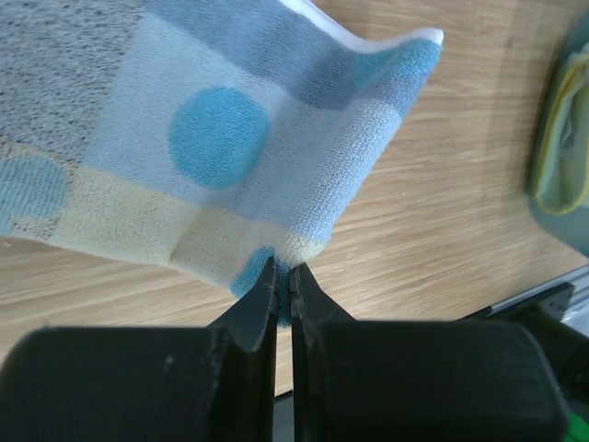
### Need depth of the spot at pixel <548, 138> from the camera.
28.1 centimetres

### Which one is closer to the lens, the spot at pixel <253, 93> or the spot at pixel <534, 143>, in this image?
The spot at pixel <253, 93>

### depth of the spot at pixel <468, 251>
31.8 centimetres

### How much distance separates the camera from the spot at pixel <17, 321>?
16.1 centimetres

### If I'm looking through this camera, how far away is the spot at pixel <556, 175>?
28.9 centimetres

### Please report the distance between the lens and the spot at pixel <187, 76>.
15.0 centimetres

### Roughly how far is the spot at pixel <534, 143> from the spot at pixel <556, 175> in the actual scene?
3.3 centimetres

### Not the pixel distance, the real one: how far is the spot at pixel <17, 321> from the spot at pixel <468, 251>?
32.0 centimetres

